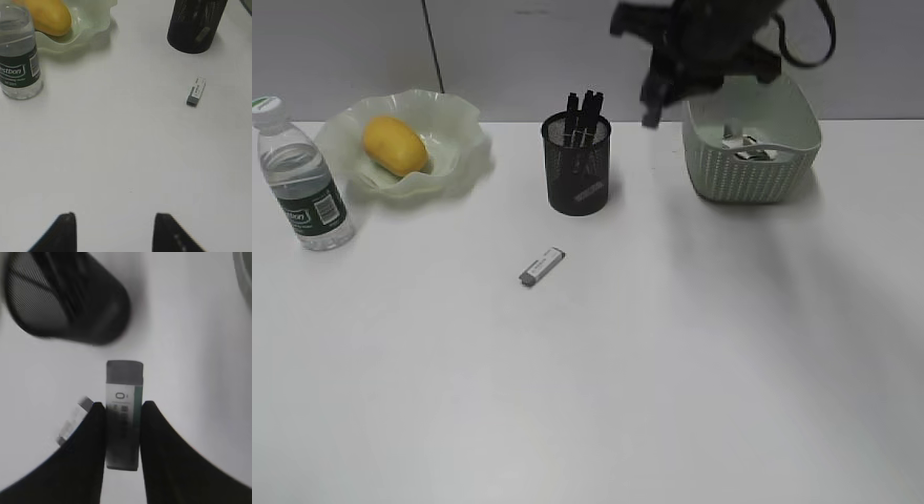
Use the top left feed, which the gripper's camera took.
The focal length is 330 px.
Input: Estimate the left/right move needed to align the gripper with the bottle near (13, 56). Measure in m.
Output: It comes to 0.13m to the left.
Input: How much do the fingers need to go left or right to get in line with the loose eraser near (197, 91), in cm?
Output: Around 13cm to the right.
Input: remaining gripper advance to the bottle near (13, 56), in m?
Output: 0.33m.
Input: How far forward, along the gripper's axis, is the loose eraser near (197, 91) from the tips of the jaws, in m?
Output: About 0.42m, forward only.
